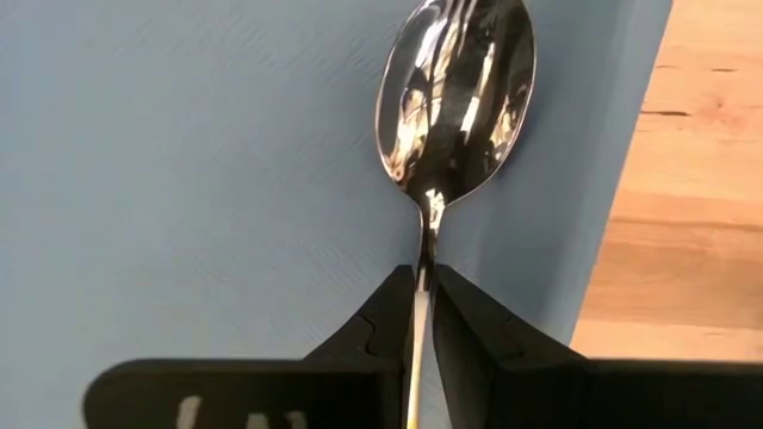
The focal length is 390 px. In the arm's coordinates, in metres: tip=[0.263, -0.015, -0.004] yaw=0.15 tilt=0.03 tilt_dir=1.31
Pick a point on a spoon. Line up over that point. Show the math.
Spoon: pixel (457, 97)
Where the gripper would land: (419, 267)
Gap right in the image ~ 0.007 m
Gap up in the image ~ 0.051 m
Image right, in the arm's axes = (cos(yaw), sin(yaw)) = (cos(0.15), sin(0.15)) = (0.989, 0.149)
Image up, in the arm's axes = (-sin(yaw), cos(yaw)) = (-0.149, 0.989)
Move = gap right * image right + gap up * image up = 0.007 * (0.989, 0.149) + 0.051 * (-0.149, 0.989) = (-0.001, 0.051) m
New position = tip + move = (0.263, -0.015) + (-0.001, 0.051) = (0.262, 0.036) m
Distance to move = sqrt((-0.001)**2 + 0.051**2) = 0.051 m
Already lined up (within 0.02 m)? 0.051 >= 0.02, so no
